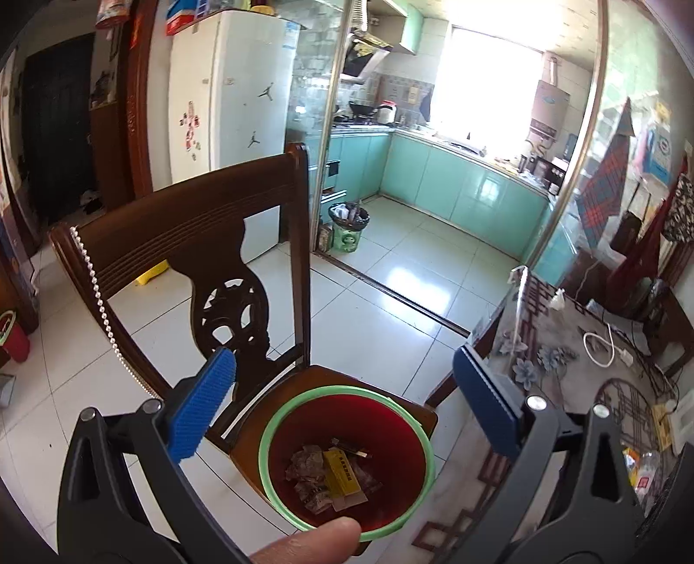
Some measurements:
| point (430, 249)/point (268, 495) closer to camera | point (268, 495) |
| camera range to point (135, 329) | 107 cm |
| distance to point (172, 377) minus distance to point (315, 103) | -36 cm |
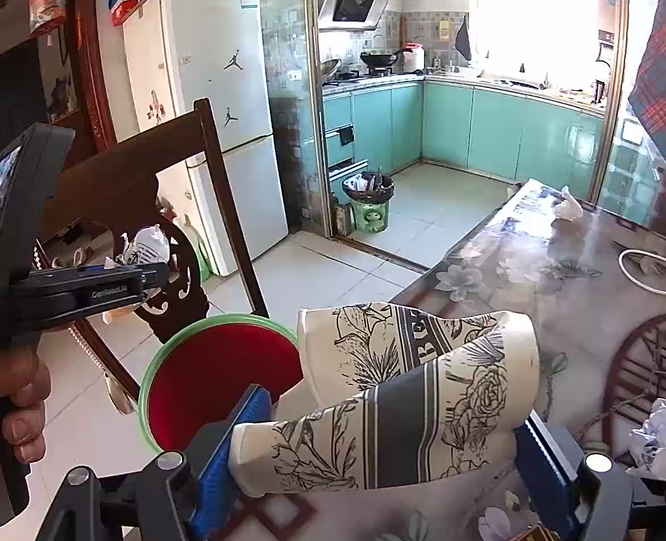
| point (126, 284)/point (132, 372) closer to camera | point (126, 284) |
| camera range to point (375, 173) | 191 cm |
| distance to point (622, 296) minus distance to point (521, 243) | -11 cm |
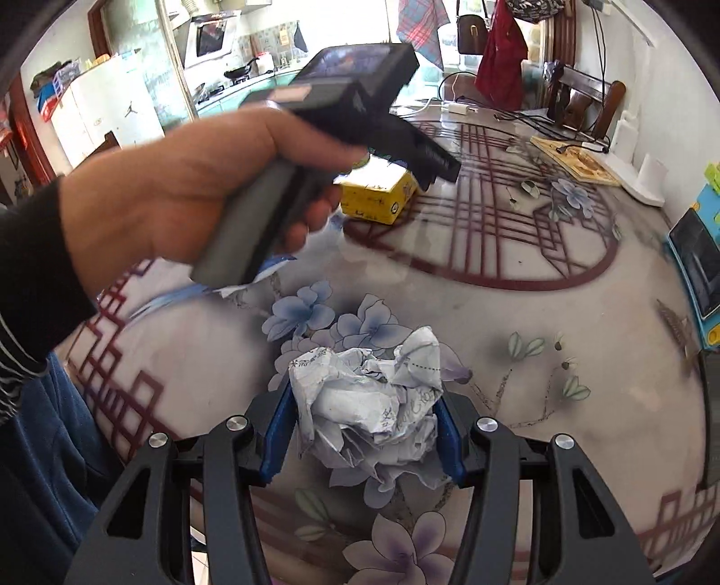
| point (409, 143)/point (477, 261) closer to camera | point (409, 143) |
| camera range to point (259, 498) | 13 cm |
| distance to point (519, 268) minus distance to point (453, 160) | 3 cm |
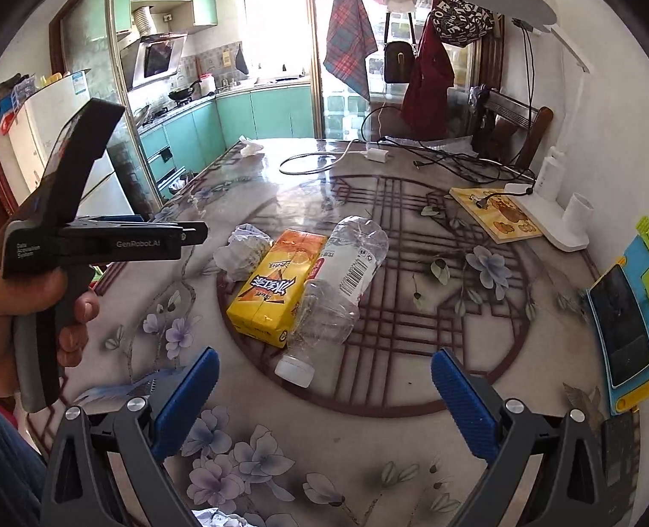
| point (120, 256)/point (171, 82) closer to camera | point (120, 256) |
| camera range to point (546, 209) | 38 cm |
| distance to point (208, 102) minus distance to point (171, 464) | 203 cm |
